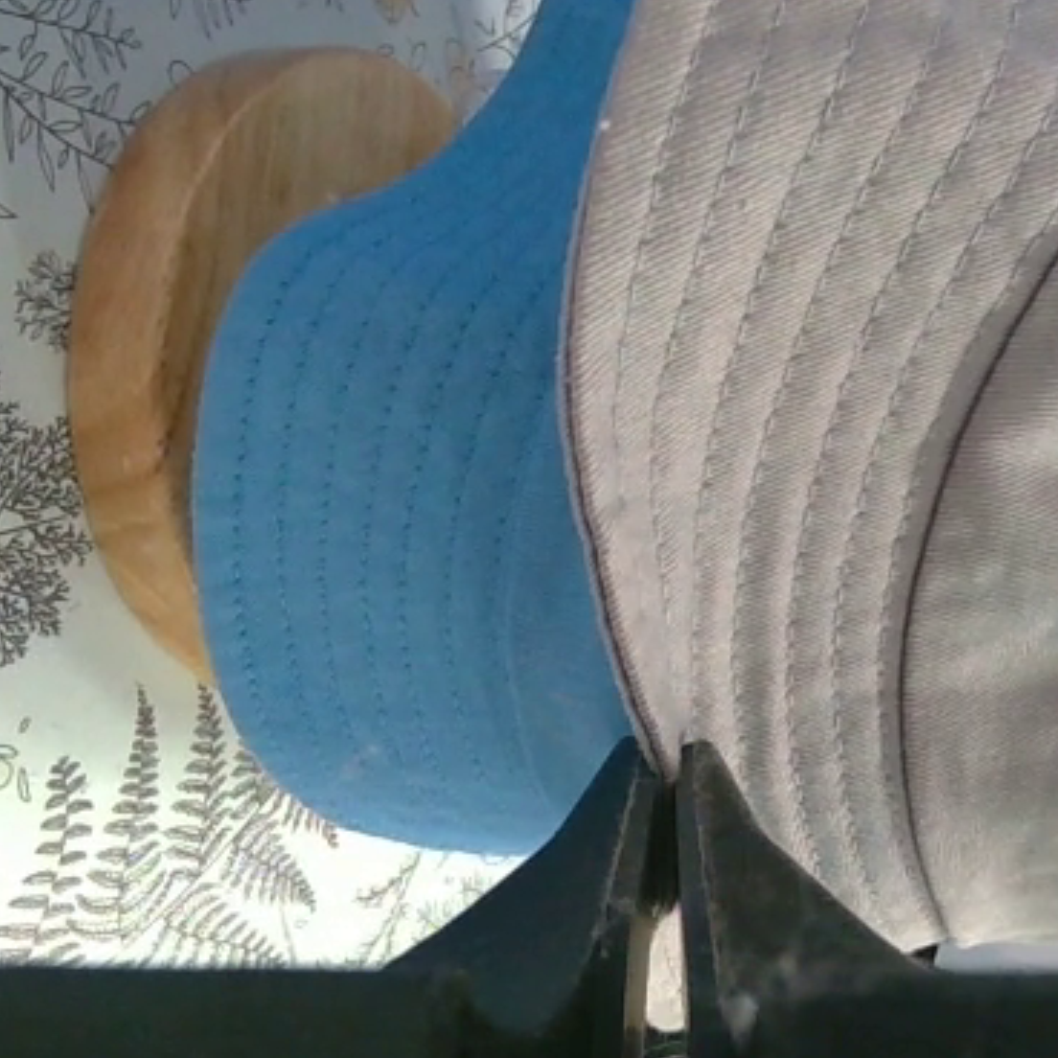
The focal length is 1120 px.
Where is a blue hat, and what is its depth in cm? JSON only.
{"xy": [403, 636], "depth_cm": 18.2}
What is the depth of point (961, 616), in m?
0.163
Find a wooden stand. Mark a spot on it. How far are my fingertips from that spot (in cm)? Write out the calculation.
Where the fingertips would meet: pixel (661, 756), depth: about 14.9 cm
Wooden stand: pixel (257, 142), depth: about 21.7 cm
Ahead = object depth - fingertip depth = 21.7 - 14.9 = 6.8 cm
Right of the fingertips: about -8.1 cm
Down from the fingertips: about -11.1 cm
Distance = sqrt(ahead^2 + right^2 + down^2) = sqrt(6.8^2 + (-8.1)^2 + (-11.1)^2) = 15.3 cm
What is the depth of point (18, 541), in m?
0.203
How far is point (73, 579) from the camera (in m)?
0.216
